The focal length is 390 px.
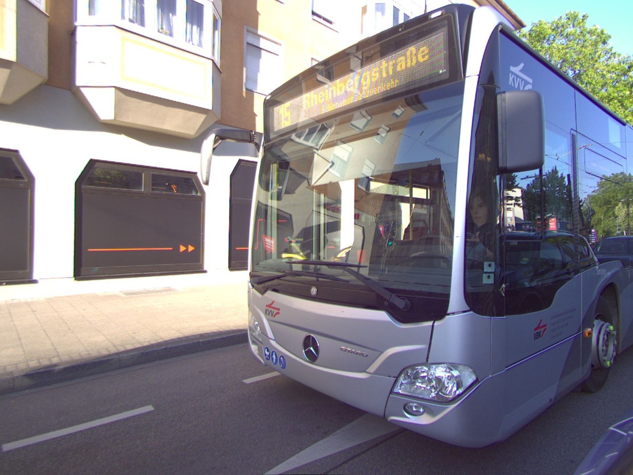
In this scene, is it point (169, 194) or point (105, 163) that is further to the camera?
point (169, 194)

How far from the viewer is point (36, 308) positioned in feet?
21.5

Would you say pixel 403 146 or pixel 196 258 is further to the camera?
pixel 196 258

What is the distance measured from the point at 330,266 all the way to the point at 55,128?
24.5 ft

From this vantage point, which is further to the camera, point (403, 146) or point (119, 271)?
point (119, 271)

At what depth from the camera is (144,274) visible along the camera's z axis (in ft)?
29.4

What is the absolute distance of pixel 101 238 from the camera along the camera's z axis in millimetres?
8398

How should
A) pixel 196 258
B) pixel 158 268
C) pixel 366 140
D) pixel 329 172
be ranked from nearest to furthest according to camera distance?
1. pixel 366 140
2. pixel 329 172
3. pixel 158 268
4. pixel 196 258

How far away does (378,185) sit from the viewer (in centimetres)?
366

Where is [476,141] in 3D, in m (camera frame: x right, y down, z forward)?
(0.94, -0.54, 2.33)

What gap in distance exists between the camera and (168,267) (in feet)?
30.8

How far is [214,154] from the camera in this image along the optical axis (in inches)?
149

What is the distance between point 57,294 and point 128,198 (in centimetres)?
238

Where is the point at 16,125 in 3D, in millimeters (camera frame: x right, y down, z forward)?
(-5666, -2030, 7248)

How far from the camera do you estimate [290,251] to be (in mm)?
4343

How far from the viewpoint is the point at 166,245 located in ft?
30.8

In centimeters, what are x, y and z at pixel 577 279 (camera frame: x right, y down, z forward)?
(208, 32, 319)

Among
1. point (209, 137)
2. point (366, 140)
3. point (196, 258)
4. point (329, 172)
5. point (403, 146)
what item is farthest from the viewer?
point (196, 258)

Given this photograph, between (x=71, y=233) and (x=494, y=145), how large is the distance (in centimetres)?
825

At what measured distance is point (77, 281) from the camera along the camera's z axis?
8.03 meters

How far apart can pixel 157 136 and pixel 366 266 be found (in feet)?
25.4

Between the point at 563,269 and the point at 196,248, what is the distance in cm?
841

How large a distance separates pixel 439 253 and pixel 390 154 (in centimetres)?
90
